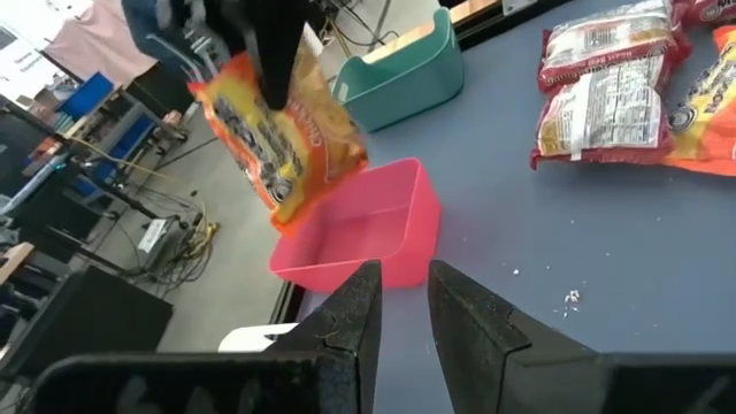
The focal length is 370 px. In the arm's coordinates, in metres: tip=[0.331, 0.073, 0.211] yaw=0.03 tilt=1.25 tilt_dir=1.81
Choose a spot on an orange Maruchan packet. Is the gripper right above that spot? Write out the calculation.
Orange Maruchan packet: pixel (294, 147)
Where the gripper would land: below the picture
Gap right in the picture ~ -0.099 m
Gap up in the picture ~ 0.183 m
Picture right, in the arm's axes = (cos(yaw), sin(yaw)) = (cos(0.03), sin(0.03)) = (1.000, 0.030)
Picture up, in the arm's axes = (-sin(yaw), cos(yaw)) = (-0.030, 1.000)
Move = gap right * picture right + gap up * picture up = -0.099 * (1.000, 0.030) + 0.183 * (-0.030, 1.000) = (-0.104, 0.180) m
Goal = tip + move = (0.331, 0.073) + (-0.104, 0.180) = (0.227, 0.253) m
Length of the move = sqrt((-0.104)**2 + 0.180**2) = 0.208 m
Lined up (within 0.02 m)? 0.208 >= 0.02, so no
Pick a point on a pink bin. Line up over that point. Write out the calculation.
Pink bin: pixel (374, 222)
Where the gripper would land: below the picture
Gap right in the picture ~ -0.135 m
Gap up in the picture ~ 0.271 m
Picture right, in the arm's axes = (cos(yaw), sin(yaw)) = (cos(0.03), sin(0.03)) = (1.000, 0.030)
Picture up, in the arm's axes = (-sin(yaw), cos(yaw)) = (-0.030, 1.000)
Move = gap right * picture right + gap up * picture up = -0.135 * (1.000, 0.030) + 0.271 * (-0.030, 1.000) = (-0.143, 0.267) m
Goal = tip + move = (0.331, 0.073) + (-0.143, 0.267) = (0.188, 0.340) m
Length of the move = sqrt((-0.143)**2 + 0.267**2) = 0.303 m
Lined up before moving (within 0.02 m)? 0.303 >= 0.02, so no
